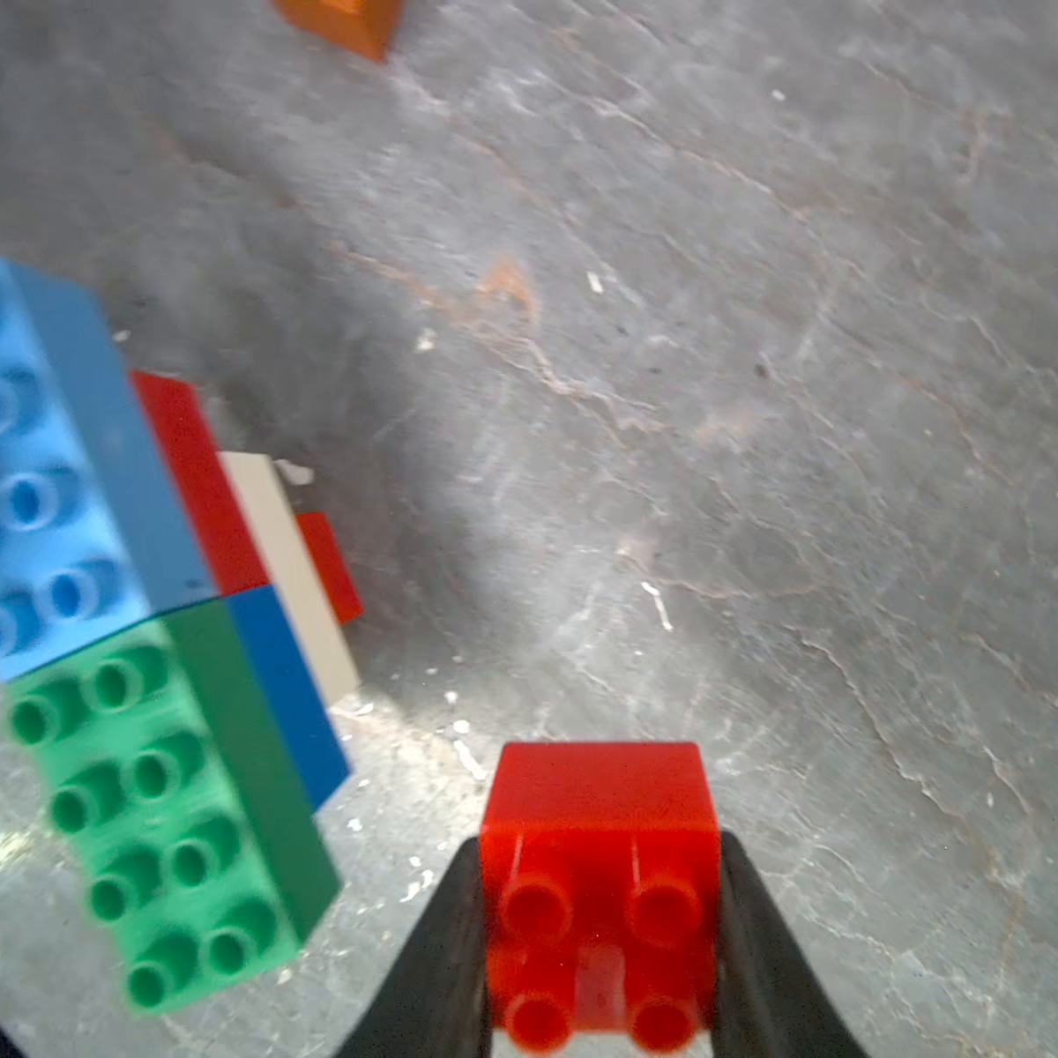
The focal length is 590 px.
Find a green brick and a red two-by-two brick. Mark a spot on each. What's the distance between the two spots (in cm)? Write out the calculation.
Green brick: pixel (145, 725), depth ≈ 10.5 cm
Red two-by-two brick: pixel (598, 839), depth ≈ 7.8 cm
Difference across the image ≈ 8.1 cm
Depth difference = 10.5 - 7.8 = 2.7 cm
Distance = sqrt(difference across the image^2 + depth difference^2) = sqrt(8.1^2 + 2.7^2) = 8.5 cm
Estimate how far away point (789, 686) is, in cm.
18.1
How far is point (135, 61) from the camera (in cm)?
17.4
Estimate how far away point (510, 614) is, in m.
0.18
